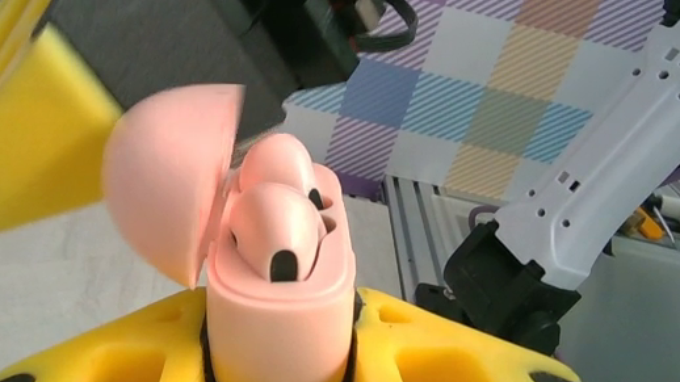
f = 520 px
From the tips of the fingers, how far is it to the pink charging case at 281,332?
1.1 inches.

